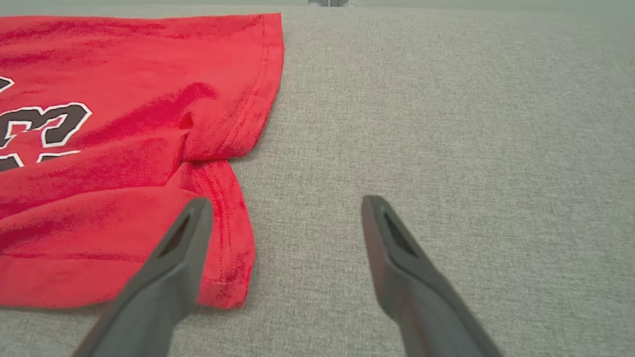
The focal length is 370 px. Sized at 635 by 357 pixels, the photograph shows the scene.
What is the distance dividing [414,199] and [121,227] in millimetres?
165

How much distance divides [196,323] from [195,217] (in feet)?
0.369

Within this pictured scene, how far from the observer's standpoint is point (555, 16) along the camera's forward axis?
15.97 inches

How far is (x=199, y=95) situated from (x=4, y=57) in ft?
0.602

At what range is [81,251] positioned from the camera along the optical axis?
6.91 inches

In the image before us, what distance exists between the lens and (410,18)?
1.272 ft

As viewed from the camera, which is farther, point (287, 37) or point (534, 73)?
point (287, 37)

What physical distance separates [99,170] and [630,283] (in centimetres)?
29.5

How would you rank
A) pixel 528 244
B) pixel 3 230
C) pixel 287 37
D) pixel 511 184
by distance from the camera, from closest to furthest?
pixel 3 230 < pixel 528 244 < pixel 511 184 < pixel 287 37

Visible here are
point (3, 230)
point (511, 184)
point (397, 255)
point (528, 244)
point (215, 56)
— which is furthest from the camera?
point (215, 56)

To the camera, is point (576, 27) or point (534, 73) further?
point (576, 27)

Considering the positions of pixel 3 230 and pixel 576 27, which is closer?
pixel 3 230

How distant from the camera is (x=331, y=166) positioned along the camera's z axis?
0.802 feet

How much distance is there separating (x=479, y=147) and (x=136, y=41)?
0.295m

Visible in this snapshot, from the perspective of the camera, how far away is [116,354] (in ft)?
0.193

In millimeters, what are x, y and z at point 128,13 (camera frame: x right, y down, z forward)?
(-218, -193, 410)

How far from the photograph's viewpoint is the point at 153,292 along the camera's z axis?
7.2 cm

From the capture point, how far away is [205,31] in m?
0.333

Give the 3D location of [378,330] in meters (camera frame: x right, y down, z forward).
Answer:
(0.029, 0.073, 0.185)

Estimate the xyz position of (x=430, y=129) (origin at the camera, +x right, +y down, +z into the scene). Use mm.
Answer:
(77, -33, 269)

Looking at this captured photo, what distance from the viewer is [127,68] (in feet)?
0.992

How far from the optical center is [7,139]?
0.813ft

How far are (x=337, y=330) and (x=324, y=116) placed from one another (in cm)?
14.9
